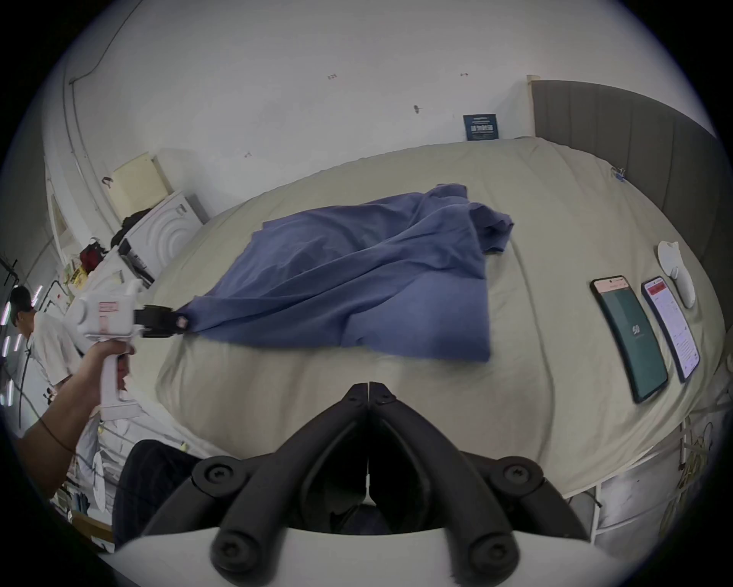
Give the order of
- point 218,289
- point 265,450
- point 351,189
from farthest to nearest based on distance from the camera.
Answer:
point 351,189
point 218,289
point 265,450

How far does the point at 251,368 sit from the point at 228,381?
0.04 meters

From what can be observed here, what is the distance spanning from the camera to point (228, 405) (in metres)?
0.22

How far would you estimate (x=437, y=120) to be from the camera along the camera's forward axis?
792 mm

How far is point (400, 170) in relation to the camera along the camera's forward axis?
1.984ft

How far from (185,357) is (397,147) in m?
1.17

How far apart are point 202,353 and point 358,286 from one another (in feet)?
0.99

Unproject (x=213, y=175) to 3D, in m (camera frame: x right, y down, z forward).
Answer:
(-1.055, -0.812, 1.101)

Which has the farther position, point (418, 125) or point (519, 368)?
point (418, 125)

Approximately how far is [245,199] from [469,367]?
156.4 cm

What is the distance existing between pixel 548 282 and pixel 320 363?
290 mm

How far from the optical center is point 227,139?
0.92m

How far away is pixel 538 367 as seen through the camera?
15.4cm

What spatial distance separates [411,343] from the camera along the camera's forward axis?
20.4cm

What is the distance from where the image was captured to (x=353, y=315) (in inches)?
9.58

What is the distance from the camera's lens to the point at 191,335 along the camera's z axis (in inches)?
13.68

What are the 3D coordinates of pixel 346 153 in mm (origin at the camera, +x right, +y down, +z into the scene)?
(-104, -731, 980)

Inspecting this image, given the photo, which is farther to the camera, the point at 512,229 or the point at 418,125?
the point at 418,125

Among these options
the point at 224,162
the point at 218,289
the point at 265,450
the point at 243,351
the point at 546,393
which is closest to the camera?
the point at 546,393

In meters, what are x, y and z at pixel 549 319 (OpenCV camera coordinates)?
(0.196, 0.027, 0.178)

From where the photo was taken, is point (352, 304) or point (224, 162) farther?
point (224, 162)

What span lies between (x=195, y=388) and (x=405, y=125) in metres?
1.22

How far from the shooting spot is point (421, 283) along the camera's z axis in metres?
0.24
